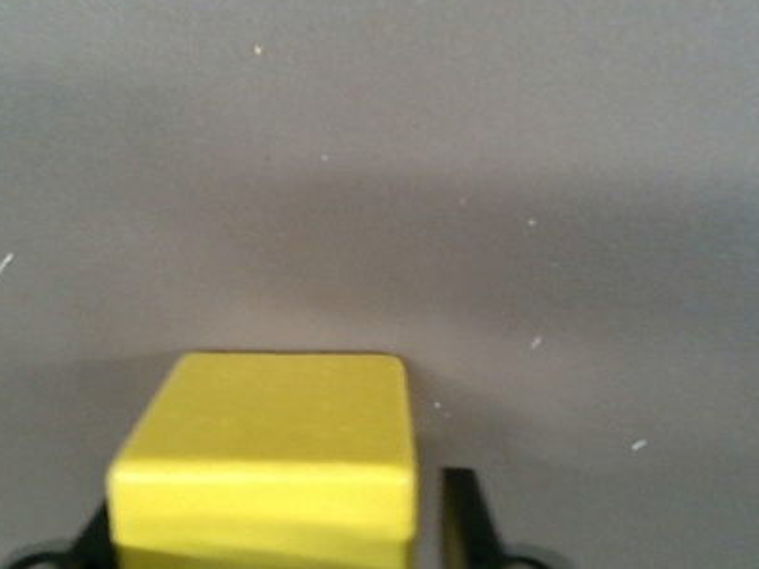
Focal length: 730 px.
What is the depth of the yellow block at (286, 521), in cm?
11.6
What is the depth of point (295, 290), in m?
0.158
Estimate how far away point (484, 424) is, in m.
0.166
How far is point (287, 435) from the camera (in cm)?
12.6
